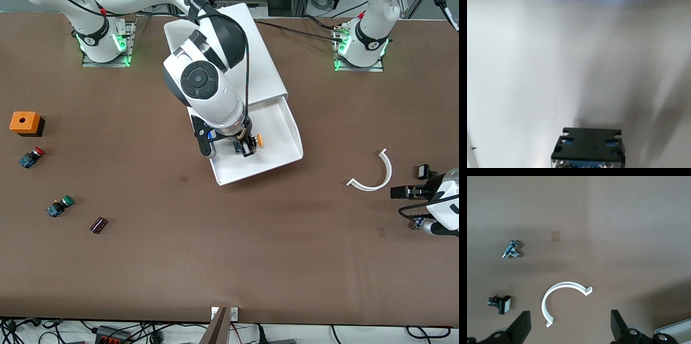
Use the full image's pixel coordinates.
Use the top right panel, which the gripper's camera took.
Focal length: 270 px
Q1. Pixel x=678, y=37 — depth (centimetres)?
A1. I'd say 14.0 centimetres.

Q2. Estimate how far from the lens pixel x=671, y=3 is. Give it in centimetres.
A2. About 13.5 centimetres.

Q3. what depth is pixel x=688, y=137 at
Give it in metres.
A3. Looks like 0.158 metres.

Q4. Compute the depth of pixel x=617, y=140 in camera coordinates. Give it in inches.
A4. 5.3 inches from the camera.

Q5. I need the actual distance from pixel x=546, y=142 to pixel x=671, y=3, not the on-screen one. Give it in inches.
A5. Estimated: 4.5 inches.

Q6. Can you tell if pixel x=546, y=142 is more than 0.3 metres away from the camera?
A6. No.

